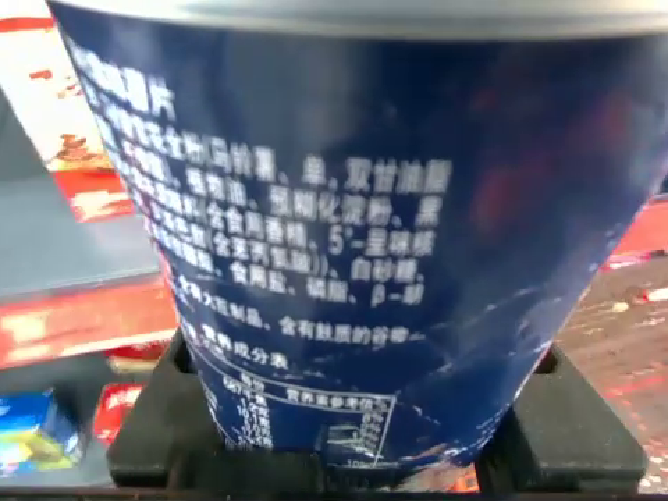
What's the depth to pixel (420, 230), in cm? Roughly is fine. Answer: It's 4cm away.
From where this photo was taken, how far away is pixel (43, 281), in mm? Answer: Somewhere near 280mm.
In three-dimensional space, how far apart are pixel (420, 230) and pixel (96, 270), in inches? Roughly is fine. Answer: I get 12in.
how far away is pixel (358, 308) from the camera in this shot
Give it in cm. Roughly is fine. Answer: Roughly 5cm.
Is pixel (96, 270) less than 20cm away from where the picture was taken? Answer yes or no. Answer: No
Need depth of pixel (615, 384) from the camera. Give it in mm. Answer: Estimated at 414mm.
